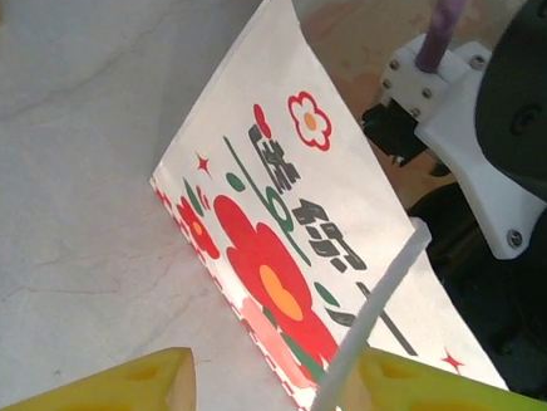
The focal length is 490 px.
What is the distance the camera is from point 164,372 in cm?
7.9

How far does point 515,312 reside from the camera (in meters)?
0.168

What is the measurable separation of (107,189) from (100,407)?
0.979ft

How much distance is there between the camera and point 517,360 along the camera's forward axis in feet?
0.548

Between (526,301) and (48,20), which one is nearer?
(526,301)

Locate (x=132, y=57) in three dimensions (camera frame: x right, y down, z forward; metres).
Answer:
(-0.109, -0.114, 0.373)

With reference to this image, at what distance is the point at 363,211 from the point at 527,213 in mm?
65

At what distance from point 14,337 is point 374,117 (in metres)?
0.272

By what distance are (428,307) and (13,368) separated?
0.917ft

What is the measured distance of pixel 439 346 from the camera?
150mm

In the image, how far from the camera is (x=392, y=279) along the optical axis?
4.36 inches

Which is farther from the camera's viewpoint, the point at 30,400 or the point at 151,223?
the point at 151,223

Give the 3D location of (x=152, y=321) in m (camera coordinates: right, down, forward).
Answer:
(-0.085, 0.081, 0.348)

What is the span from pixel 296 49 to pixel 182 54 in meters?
0.285

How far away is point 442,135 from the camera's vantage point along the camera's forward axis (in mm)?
160

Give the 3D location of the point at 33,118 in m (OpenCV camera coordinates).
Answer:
(-0.169, -0.061, 0.340)

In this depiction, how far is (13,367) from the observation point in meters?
0.312

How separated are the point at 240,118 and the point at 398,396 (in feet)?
0.390

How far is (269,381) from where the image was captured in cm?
37.1

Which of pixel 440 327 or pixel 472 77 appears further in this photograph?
pixel 472 77

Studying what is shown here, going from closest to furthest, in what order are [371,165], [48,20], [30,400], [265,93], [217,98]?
[30,400] → [371,165] → [265,93] → [217,98] → [48,20]

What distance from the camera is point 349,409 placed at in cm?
8.9

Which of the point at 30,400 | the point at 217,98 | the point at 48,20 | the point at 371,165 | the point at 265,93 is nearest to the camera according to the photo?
the point at 30,400
